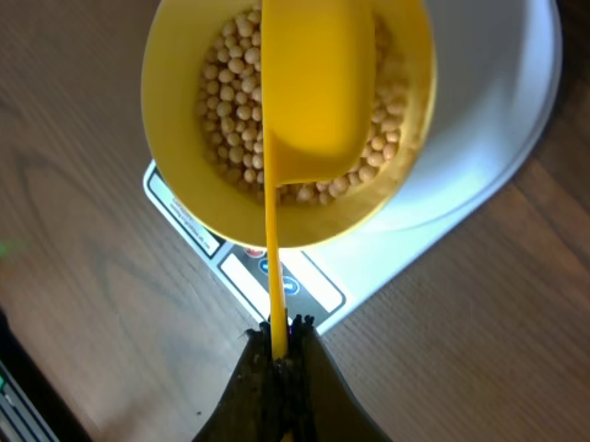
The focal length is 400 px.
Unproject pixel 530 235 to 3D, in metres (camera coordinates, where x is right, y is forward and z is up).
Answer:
(0.113, 0.197, -0.007)

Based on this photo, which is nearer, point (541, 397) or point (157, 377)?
point (541, 397)

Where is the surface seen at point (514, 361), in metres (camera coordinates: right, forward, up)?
(0.112, 0.210, -0.072)

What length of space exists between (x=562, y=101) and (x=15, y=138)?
384 mm

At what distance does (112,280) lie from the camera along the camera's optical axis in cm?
31.1

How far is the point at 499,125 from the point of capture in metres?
0.159

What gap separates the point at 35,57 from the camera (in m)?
0.299

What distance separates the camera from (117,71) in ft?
0.891

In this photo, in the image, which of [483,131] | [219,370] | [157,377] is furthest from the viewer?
[157,377]

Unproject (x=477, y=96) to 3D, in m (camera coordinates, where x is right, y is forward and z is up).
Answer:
(0.071, 0.159, 0.049)

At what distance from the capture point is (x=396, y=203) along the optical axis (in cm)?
18.0

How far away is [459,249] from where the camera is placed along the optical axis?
210 mm

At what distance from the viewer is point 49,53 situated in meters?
0.292

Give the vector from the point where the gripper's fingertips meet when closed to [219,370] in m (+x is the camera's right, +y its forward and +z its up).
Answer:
(-0.049, 0.191, -0.074)

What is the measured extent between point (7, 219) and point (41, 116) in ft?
0.359

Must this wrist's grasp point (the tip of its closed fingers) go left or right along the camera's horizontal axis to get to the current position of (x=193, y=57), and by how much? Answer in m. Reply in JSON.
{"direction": "left", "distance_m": 0.040}

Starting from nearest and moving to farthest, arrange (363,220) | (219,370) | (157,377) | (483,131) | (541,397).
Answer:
(363,220) → (483,131) → (541,397) → (219,370) → (157,377)

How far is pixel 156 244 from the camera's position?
11.30 inches

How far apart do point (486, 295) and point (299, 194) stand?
0.112 metres

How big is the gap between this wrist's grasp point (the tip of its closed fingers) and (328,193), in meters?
0.096

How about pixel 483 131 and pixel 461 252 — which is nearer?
pixel 483 131

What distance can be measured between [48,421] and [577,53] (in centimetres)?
47.4

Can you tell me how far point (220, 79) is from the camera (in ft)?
0.586

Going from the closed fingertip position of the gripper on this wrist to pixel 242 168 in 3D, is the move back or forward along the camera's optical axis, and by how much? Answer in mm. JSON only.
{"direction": "forward", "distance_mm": 93}

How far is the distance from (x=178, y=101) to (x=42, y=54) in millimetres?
201

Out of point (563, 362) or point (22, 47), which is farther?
point (22, 47)

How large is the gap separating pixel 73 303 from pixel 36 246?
0.062 metres
